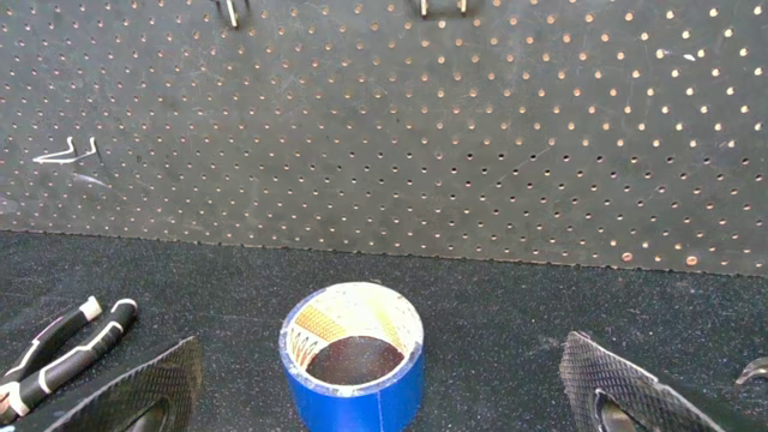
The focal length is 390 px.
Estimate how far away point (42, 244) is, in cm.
45.1
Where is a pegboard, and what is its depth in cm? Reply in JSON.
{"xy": [532, 130], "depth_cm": 31.2}
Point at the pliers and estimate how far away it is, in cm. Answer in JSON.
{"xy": [33, 378], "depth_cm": 27.1}
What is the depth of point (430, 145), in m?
0.334
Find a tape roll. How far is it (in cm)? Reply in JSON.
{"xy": [353, 330], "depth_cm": 30.2}
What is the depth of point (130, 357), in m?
0.299
